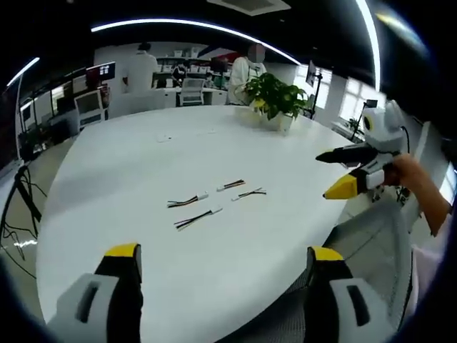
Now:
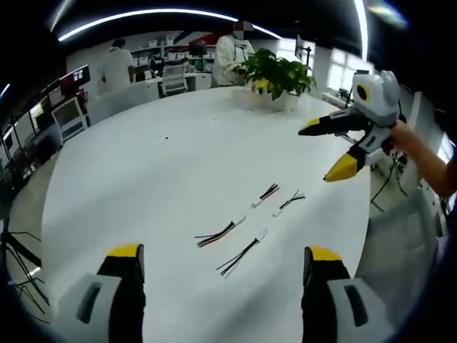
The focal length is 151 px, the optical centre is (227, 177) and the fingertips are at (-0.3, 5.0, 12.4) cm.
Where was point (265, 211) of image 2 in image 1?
[225, 195]
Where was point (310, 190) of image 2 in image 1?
[272, 189]
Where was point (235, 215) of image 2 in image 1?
[201, 193]
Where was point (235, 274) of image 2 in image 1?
[186, 229]
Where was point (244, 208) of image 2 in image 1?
[208, 189]
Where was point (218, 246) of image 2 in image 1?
[181, 209]
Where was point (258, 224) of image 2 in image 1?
[216, 202]
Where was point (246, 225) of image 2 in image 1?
[207, 201]
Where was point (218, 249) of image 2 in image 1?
[180, 211]
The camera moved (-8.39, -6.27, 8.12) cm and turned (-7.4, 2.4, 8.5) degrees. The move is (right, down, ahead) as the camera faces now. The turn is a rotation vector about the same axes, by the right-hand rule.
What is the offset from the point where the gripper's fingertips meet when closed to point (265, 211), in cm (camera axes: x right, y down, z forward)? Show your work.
Same point in image 1: (225, 195)
Lens distortion: small
Without the rotation = (225, 195) rotated by (7.4, -2.4, -8.5) degrees = (220, 176)
Disparity in x = 220 - 265 = -45 px
Pixels from centre = 220 - 227 = -7 px
Depth = (focal length * move right - pixels from centre * move ahead) / disparity = (151 * (-8.39) - (-7) * 8.12) / (-45) = (-1266.89 - (-56.84)) / (-45) = -1210.05 / (-45) = 26.9 cm
Right of the camera ~ 7.0 cm
Down from the camera ~ 6.4 cm
Offset = (right, down, depth) - fingertips = (7.0, 6.4, 26.9) - (-0.3, 5.0, 12.4) = (7.3, 1.4, 14.5) cm
Is that point where the fingertips would close? no
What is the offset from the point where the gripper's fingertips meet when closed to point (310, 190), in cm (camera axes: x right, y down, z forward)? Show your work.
Same point in image 1: (272, 189)
Lens distortion: too large to triangulate
Depth ~ 30.5 cm
Right of the camera ~ 18.8 cm
Down from the camera ~ 2.9 cm
Offset = (right, down, depth) - fingertips = (18.8, 2.9, 30.5) - (-0.3, 5.0, 12.4) = (19.1, -2.1, 18.1) cm
Is that point where the fingertips would close? no
